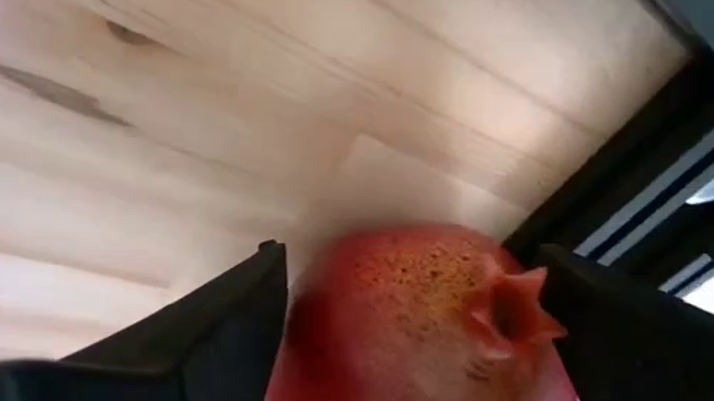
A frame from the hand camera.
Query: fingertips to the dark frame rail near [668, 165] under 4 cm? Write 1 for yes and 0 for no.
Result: 0
